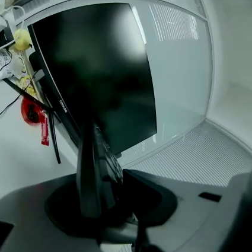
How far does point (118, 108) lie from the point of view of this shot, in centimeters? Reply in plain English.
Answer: The distance between the lens and point (118, 108) is 33.3 centimeters.
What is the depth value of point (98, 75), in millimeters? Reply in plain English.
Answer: Seen from the camera, point (98, 75) lies at a depth of 254 millimeters.
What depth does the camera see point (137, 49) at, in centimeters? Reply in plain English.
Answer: The distance from the camera to point (137, 49) is 27.2 centimeters.
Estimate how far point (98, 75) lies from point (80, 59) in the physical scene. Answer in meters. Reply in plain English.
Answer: Going straight from point (80, 59) to point (98, 75) covers 0.075 meters.
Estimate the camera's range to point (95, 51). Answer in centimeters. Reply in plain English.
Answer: Point (95, 51) is at a depth of 21.9 centimeters.
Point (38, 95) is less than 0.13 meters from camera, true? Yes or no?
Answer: No
